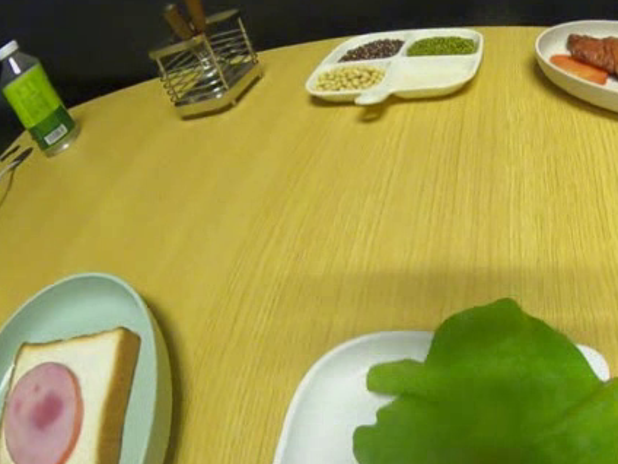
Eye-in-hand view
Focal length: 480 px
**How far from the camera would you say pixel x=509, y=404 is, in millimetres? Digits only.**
152

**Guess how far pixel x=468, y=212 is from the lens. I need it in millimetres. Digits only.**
279

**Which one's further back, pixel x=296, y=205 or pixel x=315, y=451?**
pixel x=296, y=205

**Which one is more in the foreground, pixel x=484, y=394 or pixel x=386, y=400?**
pixel x=484, y=394

